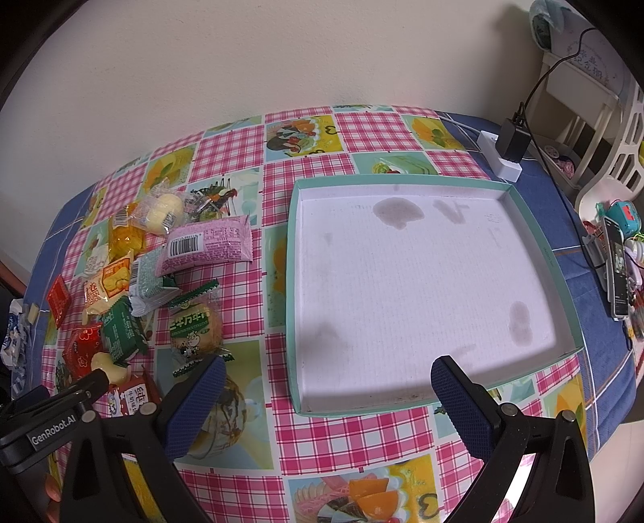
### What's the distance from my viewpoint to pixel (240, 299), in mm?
221mm

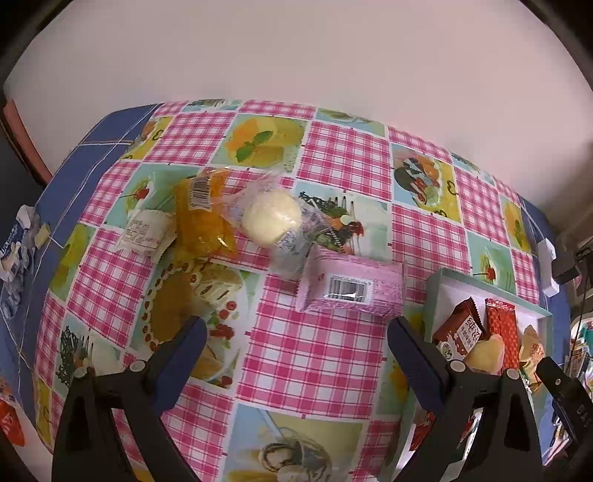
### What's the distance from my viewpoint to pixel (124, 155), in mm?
283mm

